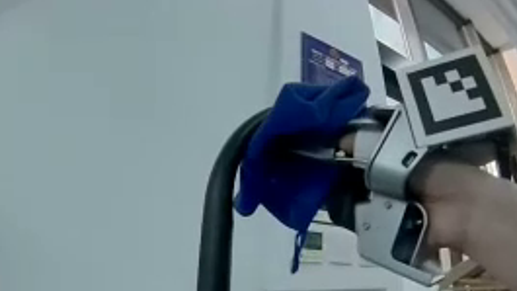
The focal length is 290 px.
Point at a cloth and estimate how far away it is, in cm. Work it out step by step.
Location: (291, 184)
Edge pixels: (250, 141), (336, 179)
Size in pixels = sqrt((336 - 250)^2 + (179 - 141)^2) = 94 px
True size: about 7.7 cm
Distance = focal length * true size / size in pixels = 290 * 7.7 / 94 = 23.8 cm
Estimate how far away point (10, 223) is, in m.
0.480
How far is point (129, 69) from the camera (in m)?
0.694
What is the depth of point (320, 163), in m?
0.240
